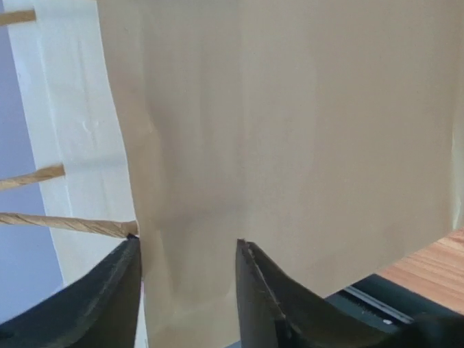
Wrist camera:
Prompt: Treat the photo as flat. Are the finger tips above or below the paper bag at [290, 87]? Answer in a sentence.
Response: In the photo, the finger tips are below the paper bag at [290, 87].

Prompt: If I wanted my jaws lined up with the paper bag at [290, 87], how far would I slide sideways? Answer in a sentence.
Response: The off-center distance of the paper bag at [290, 87] from the gripper centerline is 4.4 centimeters to the right.

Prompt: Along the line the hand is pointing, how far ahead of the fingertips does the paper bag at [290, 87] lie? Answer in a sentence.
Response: In the pointing direction, the distance still to close between the jaws and the paper bag at [290, 87] is 7.4 centimeters.

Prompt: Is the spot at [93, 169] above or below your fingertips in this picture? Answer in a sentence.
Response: The spot at [93, 169] appears above the fingertips in the picture.

